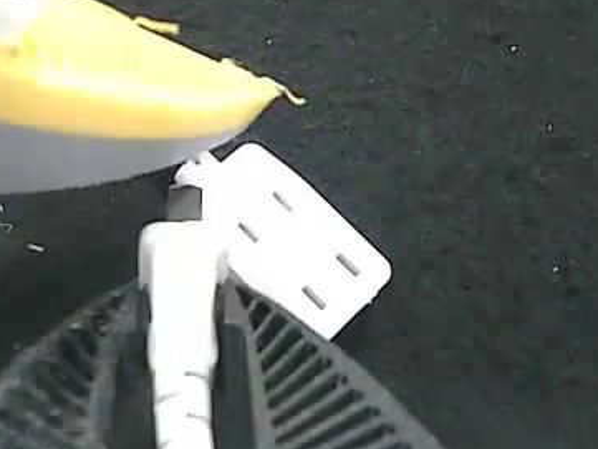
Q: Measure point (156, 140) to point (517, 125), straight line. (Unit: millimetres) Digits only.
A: 146
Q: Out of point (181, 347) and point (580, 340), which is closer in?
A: point (181, 347)
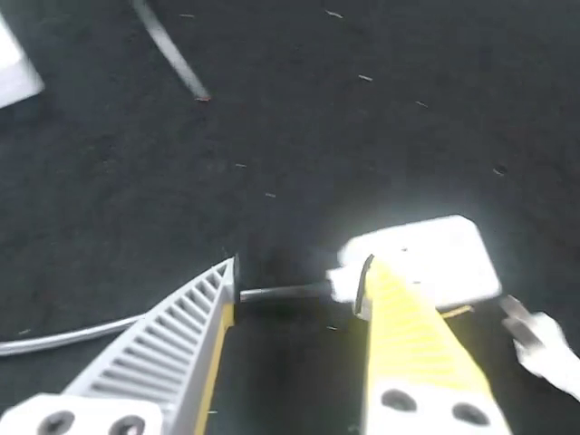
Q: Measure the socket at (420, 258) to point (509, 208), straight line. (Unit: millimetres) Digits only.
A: 65
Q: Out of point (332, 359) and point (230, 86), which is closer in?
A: point (332, 359)
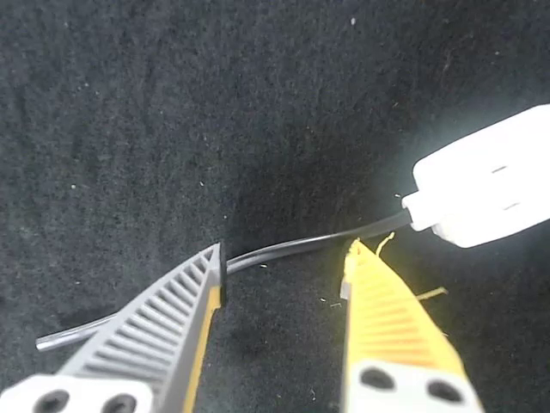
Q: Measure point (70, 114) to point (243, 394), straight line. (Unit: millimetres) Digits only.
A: 116
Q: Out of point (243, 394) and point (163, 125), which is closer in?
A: point (163, 125)
